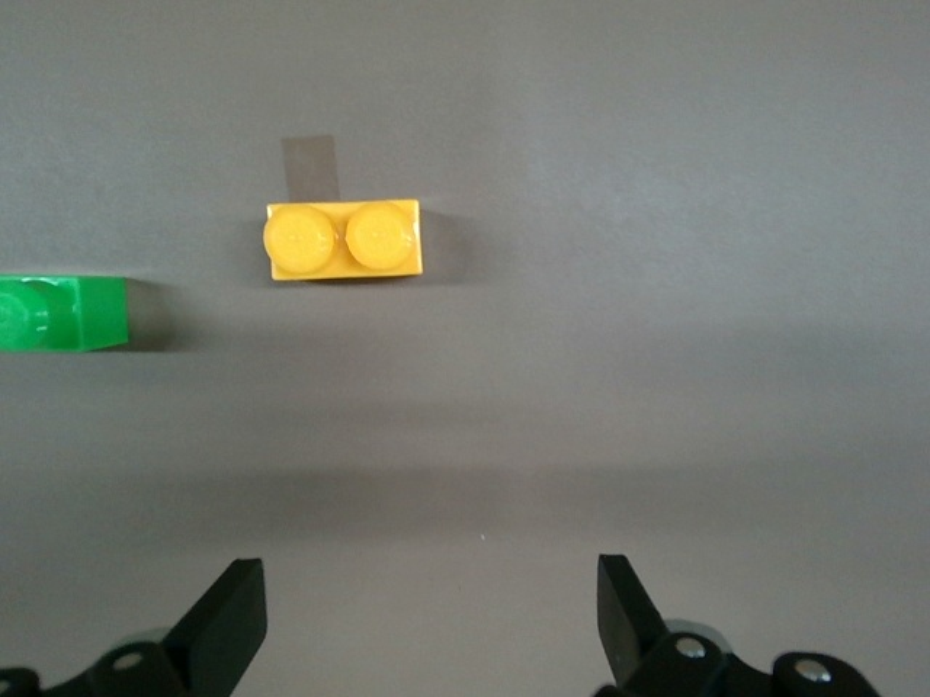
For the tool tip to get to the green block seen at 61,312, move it 14.9 centimetres left, 7.4 centimetres up and 6.0 centimetres forward.
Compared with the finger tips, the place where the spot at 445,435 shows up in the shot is higher.
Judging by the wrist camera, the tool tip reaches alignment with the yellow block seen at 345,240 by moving up.
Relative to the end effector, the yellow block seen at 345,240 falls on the left.
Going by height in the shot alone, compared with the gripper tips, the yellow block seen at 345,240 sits higher.
